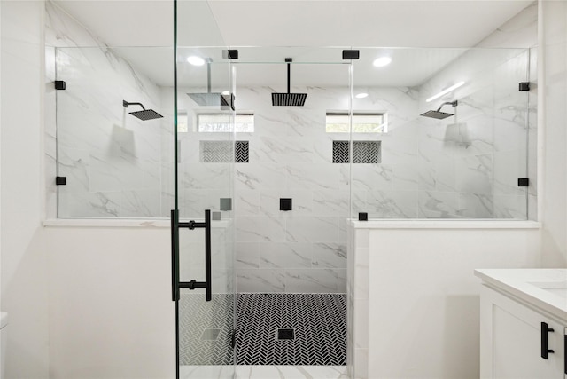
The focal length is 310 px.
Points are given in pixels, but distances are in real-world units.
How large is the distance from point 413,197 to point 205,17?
1458 mm

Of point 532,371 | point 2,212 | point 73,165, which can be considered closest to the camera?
point 532,371

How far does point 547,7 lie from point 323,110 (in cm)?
166

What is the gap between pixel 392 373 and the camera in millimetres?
1868

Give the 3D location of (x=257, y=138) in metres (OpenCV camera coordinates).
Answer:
(-0.27, -0.53, 3.28)

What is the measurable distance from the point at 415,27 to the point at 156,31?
174 cm

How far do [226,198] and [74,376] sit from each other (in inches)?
53.8

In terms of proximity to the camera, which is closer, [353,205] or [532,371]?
[532,371]

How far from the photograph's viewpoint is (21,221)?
5.50ft

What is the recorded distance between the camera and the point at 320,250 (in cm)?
327

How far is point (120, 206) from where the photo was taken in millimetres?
1930

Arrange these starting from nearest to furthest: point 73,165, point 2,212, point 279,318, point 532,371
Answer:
1. point 532,371
2. point 2,212
3. point 73,165
4. point 279,318

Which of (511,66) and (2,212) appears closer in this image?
(2,212)

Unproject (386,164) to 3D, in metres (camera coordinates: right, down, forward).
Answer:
(0.62, -0.15, 1.89)

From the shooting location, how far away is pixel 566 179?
1712 mm

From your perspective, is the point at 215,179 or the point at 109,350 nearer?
the point at 215,179

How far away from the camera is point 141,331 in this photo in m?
1.82

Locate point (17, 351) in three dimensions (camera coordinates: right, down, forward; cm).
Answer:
(-141, 86, 167)

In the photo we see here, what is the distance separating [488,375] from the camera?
1.48m

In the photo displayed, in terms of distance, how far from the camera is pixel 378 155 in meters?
1.90

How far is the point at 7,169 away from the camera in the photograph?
1.60 meters

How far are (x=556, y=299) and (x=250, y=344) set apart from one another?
1.91 m

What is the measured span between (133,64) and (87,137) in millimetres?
526
